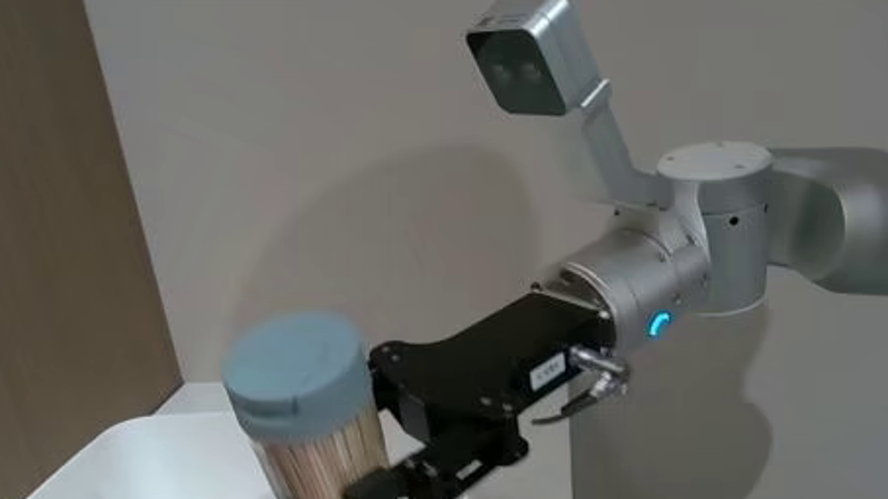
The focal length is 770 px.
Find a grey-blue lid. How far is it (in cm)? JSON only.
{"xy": [294, 372], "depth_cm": 26.9}
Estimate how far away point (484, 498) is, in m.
0.679
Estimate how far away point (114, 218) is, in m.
0.864
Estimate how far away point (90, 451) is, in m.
0.588
